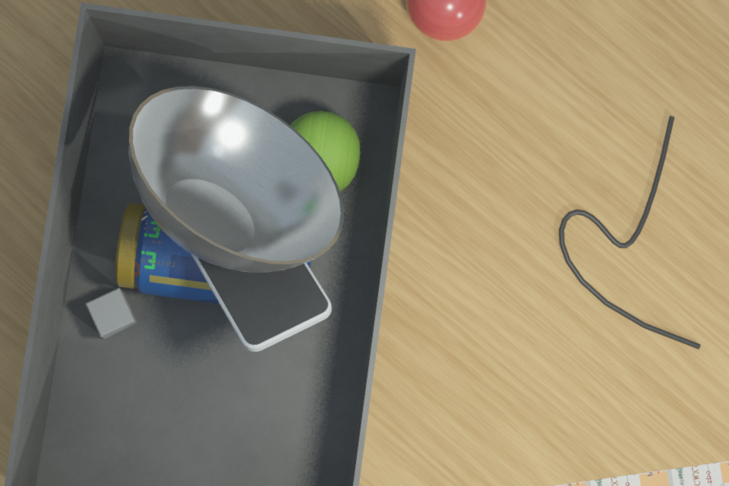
Prompt: How far back from the lens is the cube at (x=111, y=313)?
1: 1.28 m
2: 0.59 m
Response: 1

Prompt: For this image, determine the depth of the bowl at (x=232, y=181).
1: 6.30 m
2: 1.24 m
3: 2.14 m
4: 3.67 m
Response: 2

Prompt: For this image, determine the depth of the spot at (x=307, y=372).
1: 2.13 m
2: 3.47 m
3: 1.31 m
4: 0.80 m
Response: 3

Prompt: Could you work out the distance between the cube at (x=111, y=313) and the bowl at (x=232, y=181)?
1: 0.07 m
2: 0.15 m
Response: 2

Prompt: How far away does the spot at (x=134, y=186) sit from the point where this was shot?
1: 2.26 m
2: 1.32 m
Response: 2

Prompt: Camera-wise, the spot at (x=107, y=280) or the spot at (x=260, y=262), which is closer?
1: the spot at (x=260, y=262)
2: the spot at (x=107, y=280)
Response: 1

Prompt: Distance between the spot at (x=134, y=186) and the spot at (x=67, y=329) please
1: 0.08 m
2: 0.13 m
Response: 2

